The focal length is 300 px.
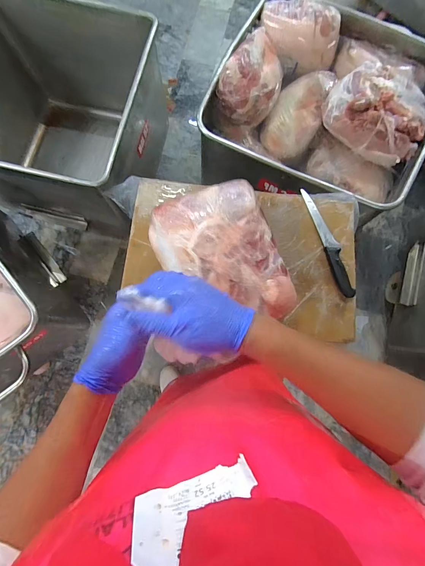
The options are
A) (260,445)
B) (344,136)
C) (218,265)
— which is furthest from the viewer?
(344,136)

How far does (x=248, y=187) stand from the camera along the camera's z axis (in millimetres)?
611

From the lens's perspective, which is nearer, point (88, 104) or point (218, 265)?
point (218, 265)

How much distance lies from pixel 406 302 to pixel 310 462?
118.0cm

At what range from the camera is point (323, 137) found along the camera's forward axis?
3.382 feet

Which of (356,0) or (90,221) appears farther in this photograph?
(356,0)

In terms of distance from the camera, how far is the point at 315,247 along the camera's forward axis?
752 mm

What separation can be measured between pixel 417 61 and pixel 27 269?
159.8cm

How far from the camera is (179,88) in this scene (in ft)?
5.291

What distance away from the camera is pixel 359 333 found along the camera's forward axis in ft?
4.818

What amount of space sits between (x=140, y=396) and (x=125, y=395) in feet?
0.223

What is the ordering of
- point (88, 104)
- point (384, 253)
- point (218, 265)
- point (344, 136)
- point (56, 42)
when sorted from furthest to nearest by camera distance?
point (384, 253)
point (88, 104)
point (56, 42)
point (344, 136)
point (218, 265)

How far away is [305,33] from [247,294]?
95.6cm

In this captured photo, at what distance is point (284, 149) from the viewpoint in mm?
1007

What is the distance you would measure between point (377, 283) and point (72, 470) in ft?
5.110

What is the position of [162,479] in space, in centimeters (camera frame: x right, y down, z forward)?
(-3.9, 15.3, 23.0)

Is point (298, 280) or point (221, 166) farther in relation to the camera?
point (221, 166)

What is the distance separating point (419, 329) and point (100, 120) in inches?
63.76

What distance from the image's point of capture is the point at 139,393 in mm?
1364

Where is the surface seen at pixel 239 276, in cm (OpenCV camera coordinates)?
(5.2, -1.3, 57.0)

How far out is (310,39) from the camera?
3.217 ft

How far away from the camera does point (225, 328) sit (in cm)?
31.8

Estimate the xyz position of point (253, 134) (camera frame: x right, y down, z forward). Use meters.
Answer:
(0.143, -0.521, 1.040)
